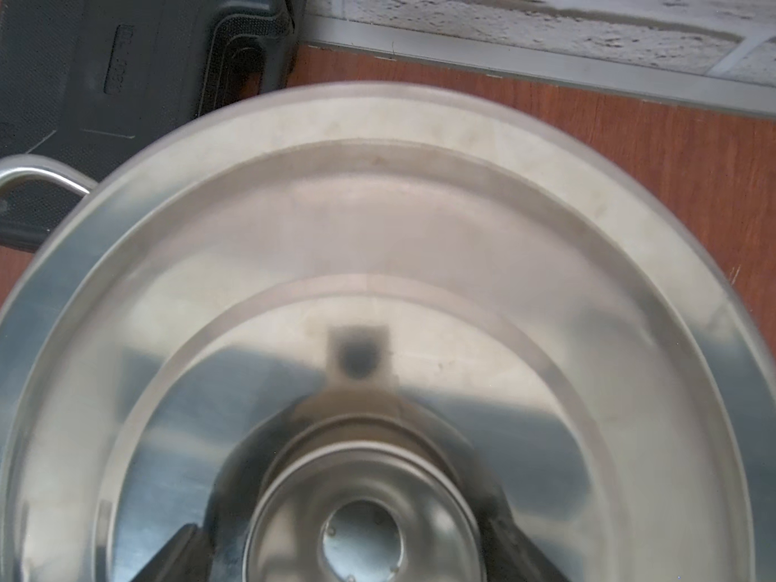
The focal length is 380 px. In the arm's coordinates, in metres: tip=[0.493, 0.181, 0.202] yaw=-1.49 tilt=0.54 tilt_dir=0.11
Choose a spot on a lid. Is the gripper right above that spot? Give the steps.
Lid: at (577, 405)
Where the gripper would land: (355, 528)
Offset right in the image ≈ 0.061 m
Offset up in the image ≈ 0.033 m
Image right, in the arm's axes = (cos(yaw), sin(yaw)) = (cos(-1.49), sin(-1.49)) = (0.081, -0.997)
Image up, in the arm's axes = (-sin(yaw), cos(yaw)) = (0.997, 0.081)
Move = offset right · image right + offset up · image up = 0.061 · (0.081, -0.997) + 0.033 · (0.997, 0.081) = (0.038, -0.058) m
Target = tip + move = (0.493, 0.181) + (0.038, -0.058) = (0.531, 0.123) m
Length of the move = √(0.038² + (-0.058)²) = 0.069 m
Lined up (within 0.02 m)? 0.069 ≥ 0.02, so no
